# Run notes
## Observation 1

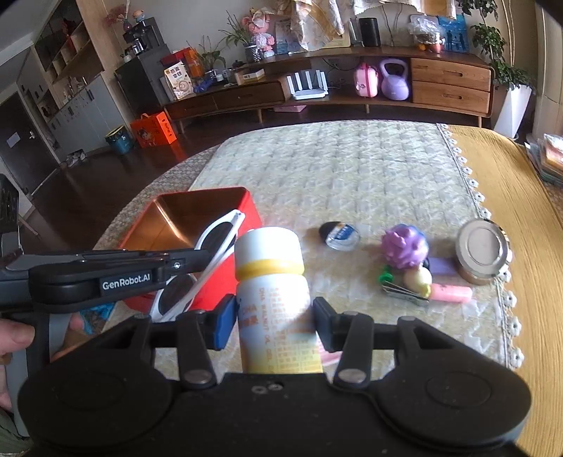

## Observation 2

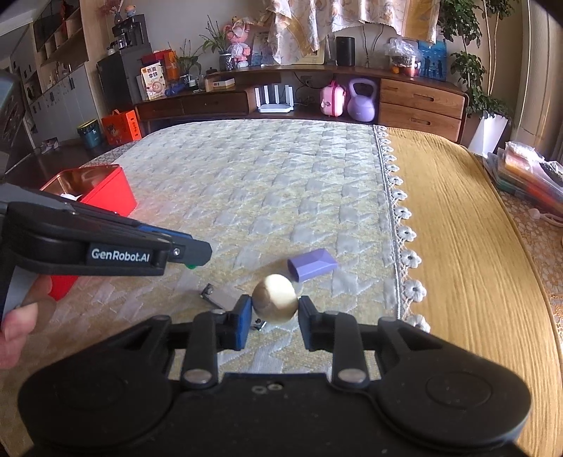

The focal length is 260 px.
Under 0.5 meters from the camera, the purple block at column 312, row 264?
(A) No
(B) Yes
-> B
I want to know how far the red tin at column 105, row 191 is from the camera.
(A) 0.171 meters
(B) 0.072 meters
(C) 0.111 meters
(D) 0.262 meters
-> D
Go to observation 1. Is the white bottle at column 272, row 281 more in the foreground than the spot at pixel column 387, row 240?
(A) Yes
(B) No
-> A
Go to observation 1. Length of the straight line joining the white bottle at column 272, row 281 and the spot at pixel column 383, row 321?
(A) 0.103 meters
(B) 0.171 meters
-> B
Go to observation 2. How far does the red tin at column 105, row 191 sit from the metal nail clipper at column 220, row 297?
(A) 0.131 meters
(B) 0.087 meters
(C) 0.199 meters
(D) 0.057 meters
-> C
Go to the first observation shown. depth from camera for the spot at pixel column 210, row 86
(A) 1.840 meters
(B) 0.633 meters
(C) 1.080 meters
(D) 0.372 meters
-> A
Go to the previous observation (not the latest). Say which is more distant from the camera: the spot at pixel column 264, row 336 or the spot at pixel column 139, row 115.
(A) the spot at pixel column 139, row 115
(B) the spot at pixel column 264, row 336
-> A
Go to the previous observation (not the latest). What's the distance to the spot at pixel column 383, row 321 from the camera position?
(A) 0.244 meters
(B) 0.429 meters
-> A
